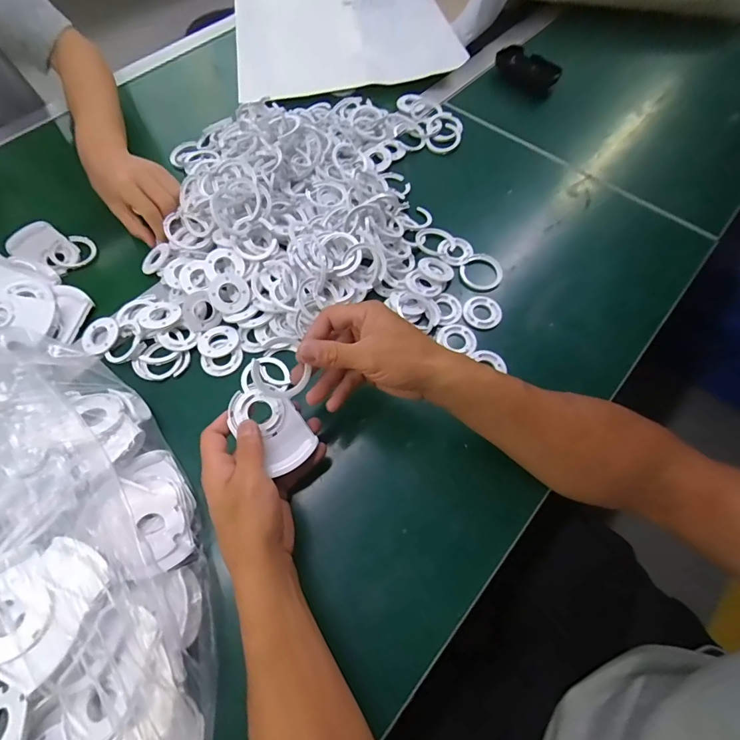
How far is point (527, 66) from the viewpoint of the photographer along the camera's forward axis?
0.664 m

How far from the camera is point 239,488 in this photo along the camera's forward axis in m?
0.306

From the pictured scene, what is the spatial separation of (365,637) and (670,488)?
0.896 feet

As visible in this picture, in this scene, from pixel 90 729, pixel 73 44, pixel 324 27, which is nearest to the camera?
pixel 90 729

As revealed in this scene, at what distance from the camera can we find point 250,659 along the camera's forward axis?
0.280 meters

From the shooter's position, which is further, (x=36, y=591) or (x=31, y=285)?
(x=31, y=285)

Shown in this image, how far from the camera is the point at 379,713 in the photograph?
30.3 cm

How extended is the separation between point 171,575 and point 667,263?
683 mm

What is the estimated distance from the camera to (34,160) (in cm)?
68.3

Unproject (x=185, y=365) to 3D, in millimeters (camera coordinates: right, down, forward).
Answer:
(-203, -5, 437)

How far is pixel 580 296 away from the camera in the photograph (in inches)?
23.92

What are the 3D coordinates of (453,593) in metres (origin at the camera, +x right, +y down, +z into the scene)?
(0.073, 0.194, 0.346)

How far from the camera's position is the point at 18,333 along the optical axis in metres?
0.399

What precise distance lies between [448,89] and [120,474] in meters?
0.755

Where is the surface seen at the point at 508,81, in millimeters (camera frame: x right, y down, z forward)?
(235, -490, 676)

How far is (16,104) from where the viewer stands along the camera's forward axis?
0.623 meters

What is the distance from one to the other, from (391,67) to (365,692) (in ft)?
3.246

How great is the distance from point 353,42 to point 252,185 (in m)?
0.588

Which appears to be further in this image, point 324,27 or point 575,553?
point 324,27

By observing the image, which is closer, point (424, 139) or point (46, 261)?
point (46, 261)

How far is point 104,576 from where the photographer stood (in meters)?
0.308

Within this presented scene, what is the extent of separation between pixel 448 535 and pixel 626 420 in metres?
0.187

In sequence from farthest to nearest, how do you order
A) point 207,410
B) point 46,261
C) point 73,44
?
1. point 73,44
2. point 46,261
3. point 207,410
